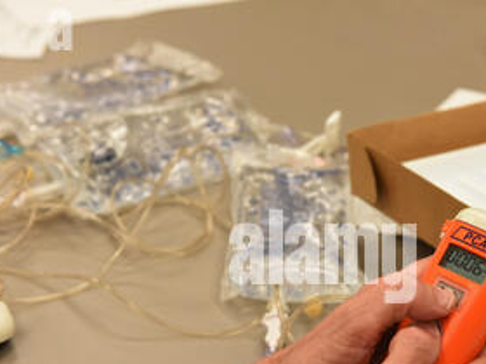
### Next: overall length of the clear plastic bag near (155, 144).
Approximately 190 millimeters.

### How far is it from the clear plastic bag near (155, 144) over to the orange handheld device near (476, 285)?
Approximately 376 millimeters.

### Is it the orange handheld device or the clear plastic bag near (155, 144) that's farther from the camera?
The clear plastic bag.

